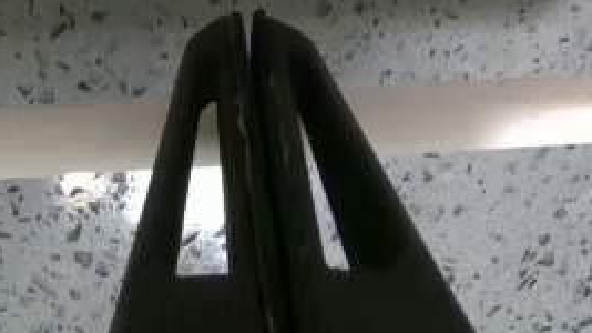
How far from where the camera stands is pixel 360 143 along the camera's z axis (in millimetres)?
95

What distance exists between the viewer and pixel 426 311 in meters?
0.075

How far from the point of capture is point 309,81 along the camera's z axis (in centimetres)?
10.4

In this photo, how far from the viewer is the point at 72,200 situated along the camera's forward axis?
0.159 meters

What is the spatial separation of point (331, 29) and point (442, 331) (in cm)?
9.5

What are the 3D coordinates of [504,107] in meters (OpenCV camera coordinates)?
(0.035, -0.010, 0.128)

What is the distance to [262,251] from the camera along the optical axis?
81mm

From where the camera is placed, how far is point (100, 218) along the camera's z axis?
16.3 cm

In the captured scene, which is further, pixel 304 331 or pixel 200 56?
pixel 200 56

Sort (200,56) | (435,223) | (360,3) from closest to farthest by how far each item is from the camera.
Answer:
1. (200,56)
2. (360,3)
3. (435,223)

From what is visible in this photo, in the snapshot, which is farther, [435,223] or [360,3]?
[435,223]

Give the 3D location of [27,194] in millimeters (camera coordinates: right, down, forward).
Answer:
(-60, 6, 156)

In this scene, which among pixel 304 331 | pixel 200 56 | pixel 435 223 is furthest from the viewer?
pixel 435 223

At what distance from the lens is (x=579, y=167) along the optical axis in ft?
0.602

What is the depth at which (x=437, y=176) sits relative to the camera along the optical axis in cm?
17.6

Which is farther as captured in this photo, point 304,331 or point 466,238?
point 466,238

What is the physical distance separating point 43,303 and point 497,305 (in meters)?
0.113

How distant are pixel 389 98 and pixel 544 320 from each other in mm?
101

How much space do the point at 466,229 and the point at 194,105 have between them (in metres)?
0.098

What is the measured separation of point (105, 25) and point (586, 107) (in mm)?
92

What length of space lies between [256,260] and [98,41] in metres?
0.084

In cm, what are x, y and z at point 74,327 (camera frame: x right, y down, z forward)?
(-5.4, 3.9, 17.2)

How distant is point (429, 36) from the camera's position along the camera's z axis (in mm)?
162
